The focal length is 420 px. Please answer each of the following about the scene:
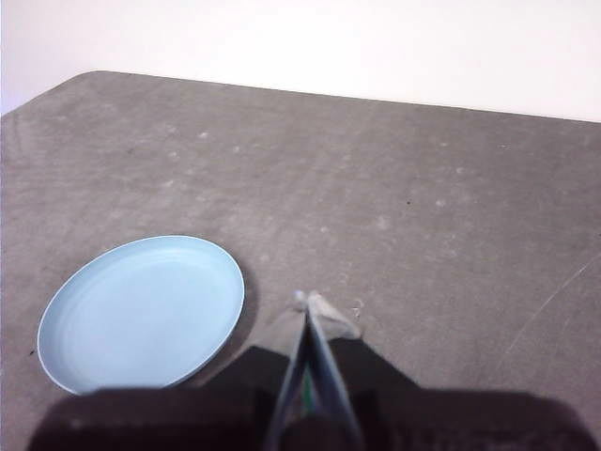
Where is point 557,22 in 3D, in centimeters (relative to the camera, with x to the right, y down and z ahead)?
(36.4, -29.6, 61.9)

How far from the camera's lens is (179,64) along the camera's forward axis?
893mm

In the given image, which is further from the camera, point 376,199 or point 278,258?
point 376,199

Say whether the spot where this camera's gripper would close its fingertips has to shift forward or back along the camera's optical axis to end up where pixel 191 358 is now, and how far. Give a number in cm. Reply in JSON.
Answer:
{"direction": "forward", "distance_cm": 26.4}

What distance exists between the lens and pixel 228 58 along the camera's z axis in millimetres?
847

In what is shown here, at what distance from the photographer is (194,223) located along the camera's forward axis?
0.558 m

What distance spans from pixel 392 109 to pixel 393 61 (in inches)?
3.16

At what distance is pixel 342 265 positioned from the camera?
19.16 inches

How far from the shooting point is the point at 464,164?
0.621 meters

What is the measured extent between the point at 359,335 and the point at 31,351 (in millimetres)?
325

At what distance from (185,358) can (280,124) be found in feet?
1.522

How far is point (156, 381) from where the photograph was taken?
0.382 meters

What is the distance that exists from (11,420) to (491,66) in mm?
773

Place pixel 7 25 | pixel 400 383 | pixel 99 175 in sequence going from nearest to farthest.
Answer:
pixel 400 383, pixel 99 175, pixel 7 25

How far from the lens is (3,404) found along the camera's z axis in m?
0.381

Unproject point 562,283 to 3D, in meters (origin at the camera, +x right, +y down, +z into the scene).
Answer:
(0.269, 0.062, 0.448)

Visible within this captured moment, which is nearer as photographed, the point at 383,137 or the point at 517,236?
the point at 517,236

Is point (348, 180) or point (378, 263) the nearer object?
point (378, 263)

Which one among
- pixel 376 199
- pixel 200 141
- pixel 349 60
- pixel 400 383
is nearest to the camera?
pixel 400 383

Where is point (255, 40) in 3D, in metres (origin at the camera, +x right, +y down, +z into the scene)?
(-0.098, -0.346, 0.802)

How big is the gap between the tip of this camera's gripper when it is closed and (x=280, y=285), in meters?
0.341

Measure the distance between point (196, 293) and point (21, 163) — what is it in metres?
0.451

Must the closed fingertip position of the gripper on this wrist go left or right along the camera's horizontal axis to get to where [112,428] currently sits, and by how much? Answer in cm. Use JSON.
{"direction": "left", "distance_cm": 2.4}

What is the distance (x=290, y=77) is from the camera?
82.8cm

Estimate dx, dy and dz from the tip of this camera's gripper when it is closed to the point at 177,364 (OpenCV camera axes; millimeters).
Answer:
(-120, 104, 261)

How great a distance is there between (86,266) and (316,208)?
0.920 ft

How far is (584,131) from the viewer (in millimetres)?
671
